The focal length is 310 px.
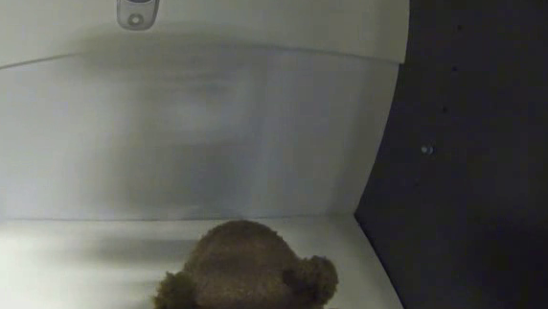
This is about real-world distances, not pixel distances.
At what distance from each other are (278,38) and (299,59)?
21 mm

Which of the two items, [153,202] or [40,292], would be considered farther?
[153,202]

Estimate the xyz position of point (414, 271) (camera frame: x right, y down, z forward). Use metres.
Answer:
(0.104, 0.085, 0.191)

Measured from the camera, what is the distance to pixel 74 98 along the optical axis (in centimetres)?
17.6

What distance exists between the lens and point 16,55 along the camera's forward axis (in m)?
0.147

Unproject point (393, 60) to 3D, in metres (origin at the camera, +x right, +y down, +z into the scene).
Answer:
(0.091, -0.079, 0.211)

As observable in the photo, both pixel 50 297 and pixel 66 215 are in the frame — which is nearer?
pixel 50 297

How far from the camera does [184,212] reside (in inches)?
9.74

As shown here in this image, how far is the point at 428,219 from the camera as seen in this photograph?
18.7 cm

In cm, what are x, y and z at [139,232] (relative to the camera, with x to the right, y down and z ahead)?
(-10.8, 7.3, 23.1)

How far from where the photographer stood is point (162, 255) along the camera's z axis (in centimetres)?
21.3

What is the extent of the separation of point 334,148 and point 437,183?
87 mm

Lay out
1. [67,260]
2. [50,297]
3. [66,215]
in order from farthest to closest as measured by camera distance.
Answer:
[66,215], [67,260], [50,297]

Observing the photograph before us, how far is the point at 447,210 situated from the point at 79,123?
24.9 cm

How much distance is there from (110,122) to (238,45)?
10.4 cm

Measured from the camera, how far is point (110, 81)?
178mm

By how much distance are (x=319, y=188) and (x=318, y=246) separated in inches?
2.13

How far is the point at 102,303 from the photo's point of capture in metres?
0.161

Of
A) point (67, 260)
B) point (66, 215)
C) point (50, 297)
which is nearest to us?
point (50, 297)

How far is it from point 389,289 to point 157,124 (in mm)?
218

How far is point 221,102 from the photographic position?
204 millimetres

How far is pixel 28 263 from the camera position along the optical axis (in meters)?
0.175

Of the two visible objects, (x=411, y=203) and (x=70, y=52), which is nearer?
(x=70, y=52)
